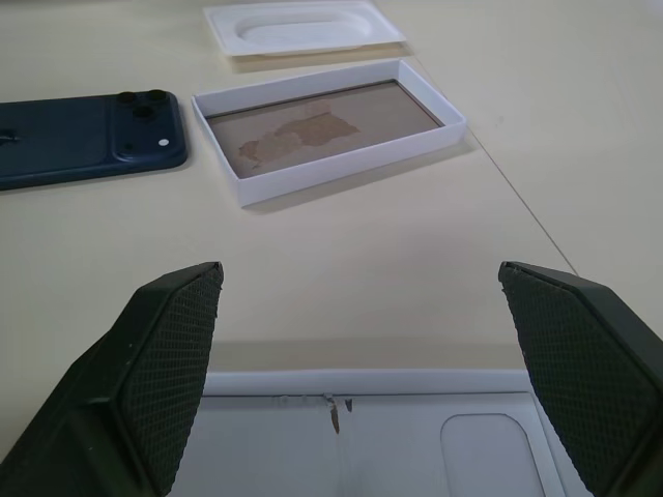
Operator: Point to any box, then give the depth in inches.
Robot: (330, 126), 11.7in
Operator: Next: depth of the point at (274, 35) minus depth of the point at (576, 442). [inches] Use a full sentence.
Robot: Along the optical axis, the point at (274, 35) lies beyond the point at (576, 442) by 11.9in.
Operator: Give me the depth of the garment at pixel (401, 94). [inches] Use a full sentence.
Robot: No garment in view, so I can't say.
